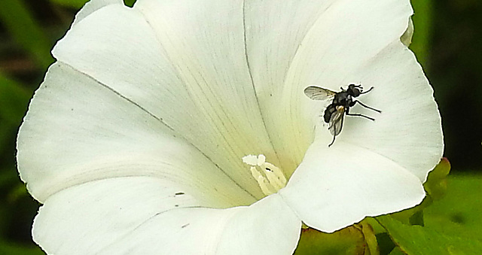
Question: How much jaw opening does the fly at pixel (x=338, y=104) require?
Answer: 0.8 centimetres

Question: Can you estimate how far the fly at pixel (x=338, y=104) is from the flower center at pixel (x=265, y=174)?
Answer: 2.8 centimetres

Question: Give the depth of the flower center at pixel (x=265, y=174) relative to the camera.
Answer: 17.5 centimetres

